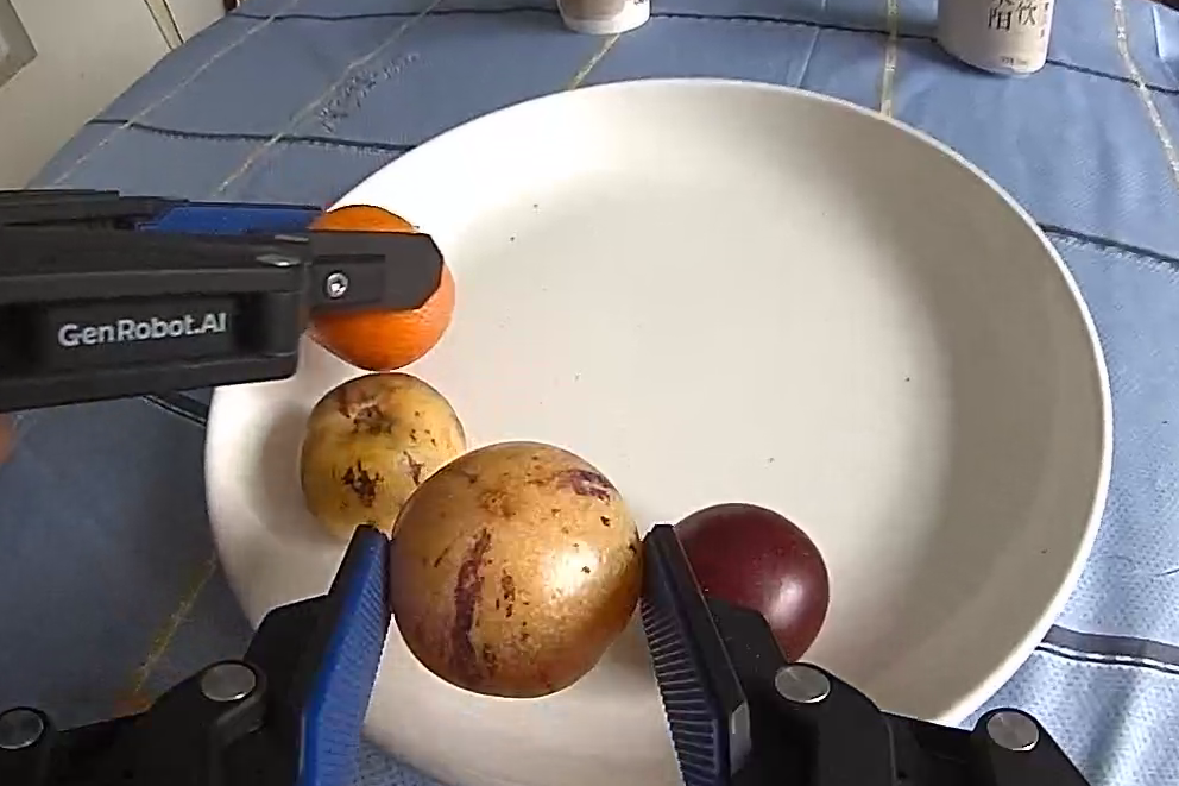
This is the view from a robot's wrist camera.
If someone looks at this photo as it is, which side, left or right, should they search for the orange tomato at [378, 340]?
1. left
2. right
1.
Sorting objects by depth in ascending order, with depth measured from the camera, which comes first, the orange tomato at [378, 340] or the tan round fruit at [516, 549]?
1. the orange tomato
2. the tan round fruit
2.
